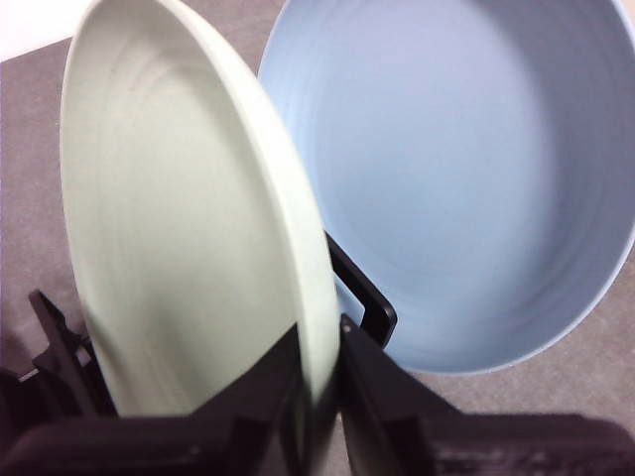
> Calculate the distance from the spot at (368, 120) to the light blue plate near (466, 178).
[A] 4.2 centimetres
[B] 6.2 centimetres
B
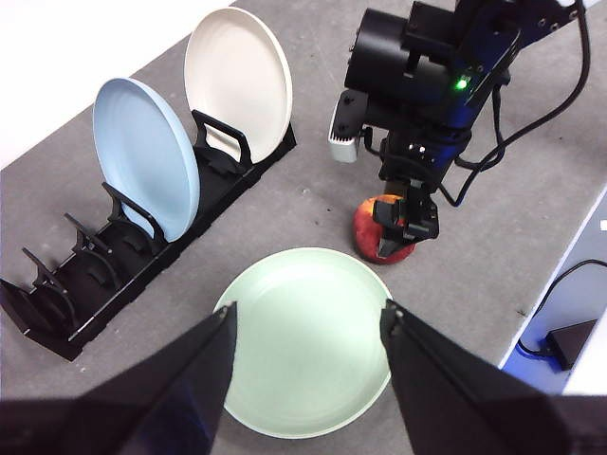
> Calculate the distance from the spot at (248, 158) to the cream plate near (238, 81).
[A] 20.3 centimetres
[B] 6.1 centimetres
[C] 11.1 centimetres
C
